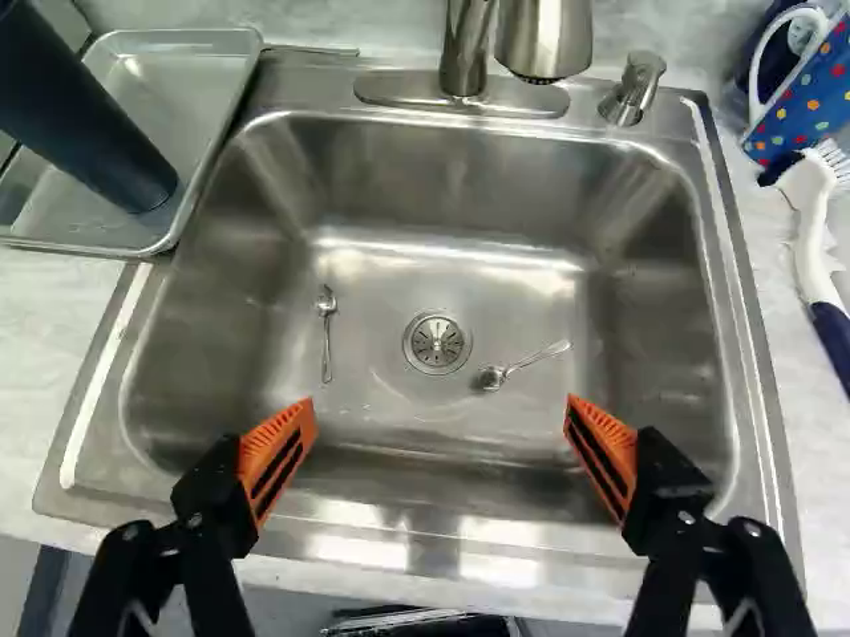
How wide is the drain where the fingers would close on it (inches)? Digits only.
4.2
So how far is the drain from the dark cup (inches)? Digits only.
17.1
